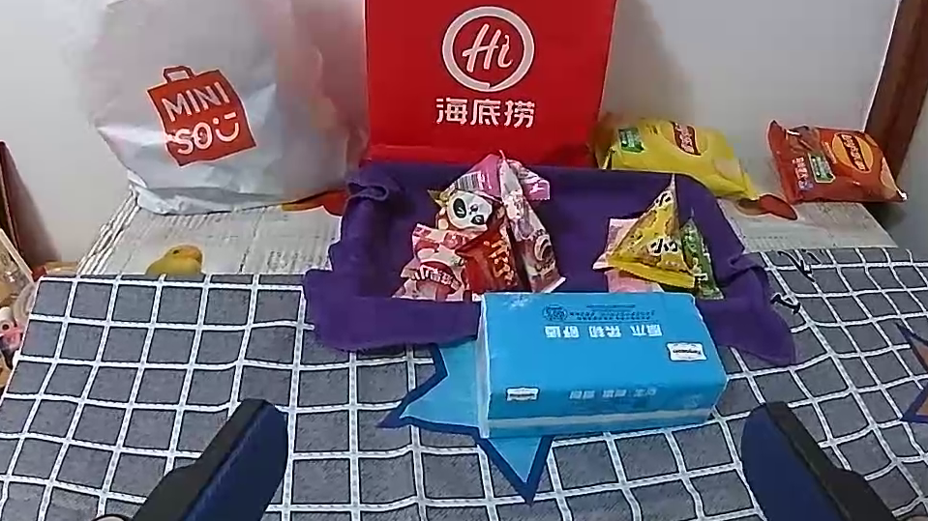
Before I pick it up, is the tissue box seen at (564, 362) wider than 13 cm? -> No
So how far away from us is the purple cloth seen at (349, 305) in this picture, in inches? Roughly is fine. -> 16 in
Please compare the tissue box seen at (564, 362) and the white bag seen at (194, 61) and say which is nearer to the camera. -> The tissue box
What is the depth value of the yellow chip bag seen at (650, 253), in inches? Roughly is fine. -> 18 in
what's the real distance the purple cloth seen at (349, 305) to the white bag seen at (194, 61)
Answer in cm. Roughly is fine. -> 26 cm
